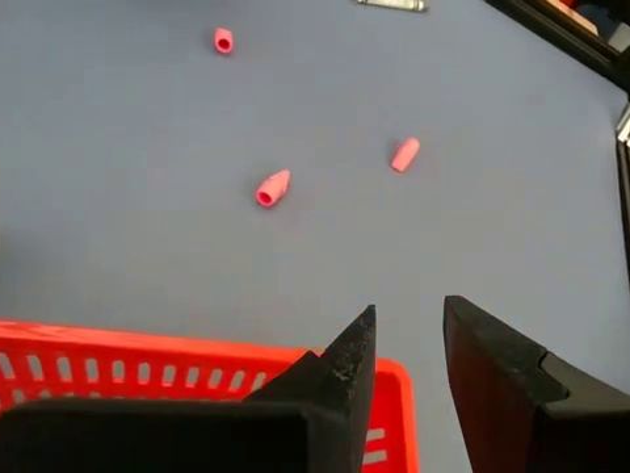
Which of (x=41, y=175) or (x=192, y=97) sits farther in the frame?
(x=192, y=97)

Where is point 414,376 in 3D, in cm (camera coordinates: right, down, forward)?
(4.9, 6.9, 20.6)

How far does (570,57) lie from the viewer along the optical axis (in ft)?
1.569

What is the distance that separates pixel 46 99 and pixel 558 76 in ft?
1.533

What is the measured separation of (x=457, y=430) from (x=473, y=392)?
141mm

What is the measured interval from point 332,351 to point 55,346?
8.9 centimetres

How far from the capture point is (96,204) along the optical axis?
0.667 ft

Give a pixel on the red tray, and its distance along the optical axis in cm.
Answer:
(135, 375), 13.5 cm

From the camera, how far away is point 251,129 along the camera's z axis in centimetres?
25.8

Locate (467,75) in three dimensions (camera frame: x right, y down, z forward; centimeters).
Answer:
(14.0, -14.7, 37.6)

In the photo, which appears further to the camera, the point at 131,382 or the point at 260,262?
the point at 260,262

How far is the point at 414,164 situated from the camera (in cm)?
28.9

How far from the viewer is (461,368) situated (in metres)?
0.084

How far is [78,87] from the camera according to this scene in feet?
0.766

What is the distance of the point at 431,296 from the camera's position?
0.236 m

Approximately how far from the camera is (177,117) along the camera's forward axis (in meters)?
0.245

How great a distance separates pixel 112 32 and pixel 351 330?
0.846ft

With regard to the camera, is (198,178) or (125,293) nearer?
(125,293)
